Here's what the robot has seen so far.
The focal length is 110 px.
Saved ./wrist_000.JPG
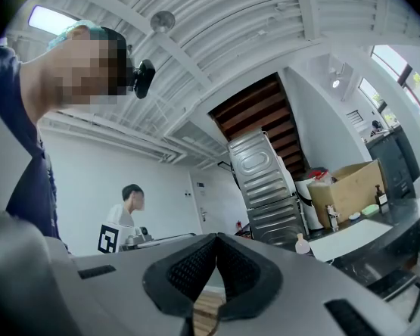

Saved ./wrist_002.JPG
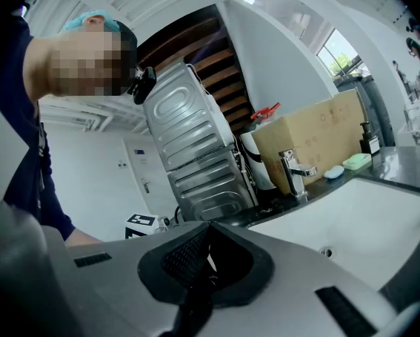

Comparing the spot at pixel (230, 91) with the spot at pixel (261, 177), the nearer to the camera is the spot at pixel (261, 177).
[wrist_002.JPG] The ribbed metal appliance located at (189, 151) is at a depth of 73 centimeters.
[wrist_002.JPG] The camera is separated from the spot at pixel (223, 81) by 147 centimeters.
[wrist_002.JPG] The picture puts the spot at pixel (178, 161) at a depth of 76 centimeters.
